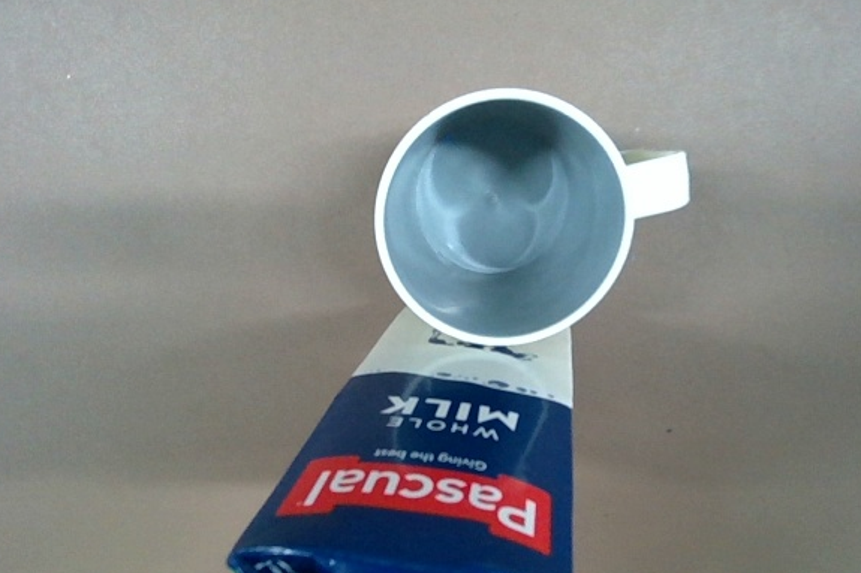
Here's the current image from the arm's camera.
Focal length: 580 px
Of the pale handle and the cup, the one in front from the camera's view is the pale handle.
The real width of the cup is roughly 8.1 cm.
